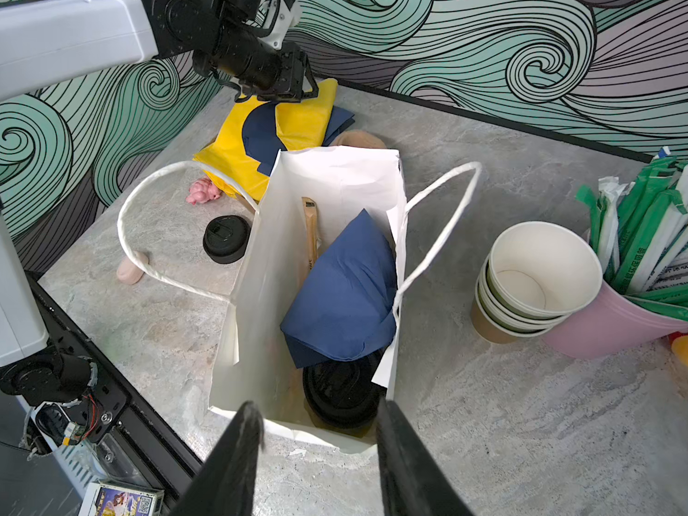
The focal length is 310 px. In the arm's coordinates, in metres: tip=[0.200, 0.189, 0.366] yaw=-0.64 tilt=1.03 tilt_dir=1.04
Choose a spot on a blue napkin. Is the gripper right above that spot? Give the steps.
Blue napkin: pixel (343, 294)
Spot straight below the gripper: (365, 437)
Error right in the image ≈ -0.001 m
Error up in the image ≈ 0.099 m
Image right, in the arm's axes = (cos(yaw), sin(yaw)) = (cos(-0.64), sin(-0.64)) = (0.802, -0.597)
Image up, in the arm's axes = (-sin(yaw), cos(yaw)) = (0.597, 0.802)
Move = error right * image right + error up * image up = -0.001 * (0.802, -0.597) + 0.099 * (0.597, 0.802) = (0.058, 0.080) m
New position = tip + move = (0.200, 0.189) + (0.058, 0.080) = (0.258, 0.269) m
Distance to move = sqrt(0.058^2 + 0.080^2) = 0.099 m
Lined up (within 0.02 m)? 0.099 >= 0.02, so no
